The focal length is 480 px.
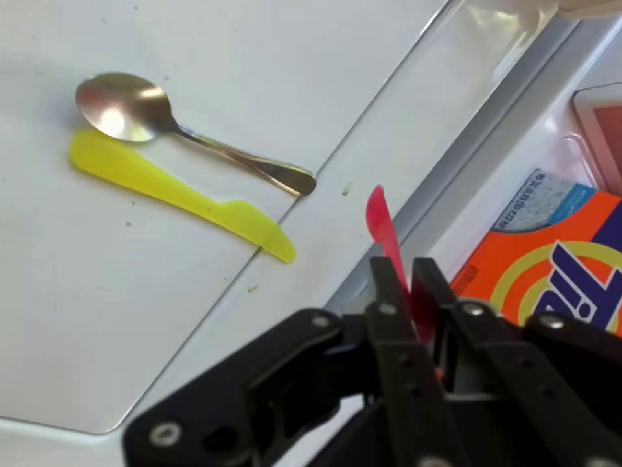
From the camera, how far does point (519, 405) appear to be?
8.4 cm

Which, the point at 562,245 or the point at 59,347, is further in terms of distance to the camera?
the point at 562,245

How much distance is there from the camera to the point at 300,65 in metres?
0.299

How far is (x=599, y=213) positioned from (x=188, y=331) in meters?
0.354

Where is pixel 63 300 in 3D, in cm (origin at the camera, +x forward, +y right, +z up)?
(29.2, -15.1, -4.1)

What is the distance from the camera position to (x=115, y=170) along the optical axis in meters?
0.270

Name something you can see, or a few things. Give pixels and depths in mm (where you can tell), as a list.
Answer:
- silver spoon [123,107]: 255 mm
- yellow-green knife [175,195]: 296 mm
- pink spoon [379,216]

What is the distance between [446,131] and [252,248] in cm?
18.4

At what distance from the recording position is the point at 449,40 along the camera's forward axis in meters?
0.349

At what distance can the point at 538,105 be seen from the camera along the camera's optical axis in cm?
42.9

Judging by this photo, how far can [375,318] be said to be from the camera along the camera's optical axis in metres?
0.121

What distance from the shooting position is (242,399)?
9.1 centimetres

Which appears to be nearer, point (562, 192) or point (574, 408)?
point (574, 408)

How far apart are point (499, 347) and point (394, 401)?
0.031 metres

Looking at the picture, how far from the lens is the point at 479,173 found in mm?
433

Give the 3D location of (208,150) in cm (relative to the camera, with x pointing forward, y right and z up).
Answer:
(29.3, -6.3, 5.1)

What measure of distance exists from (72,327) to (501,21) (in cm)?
37.7
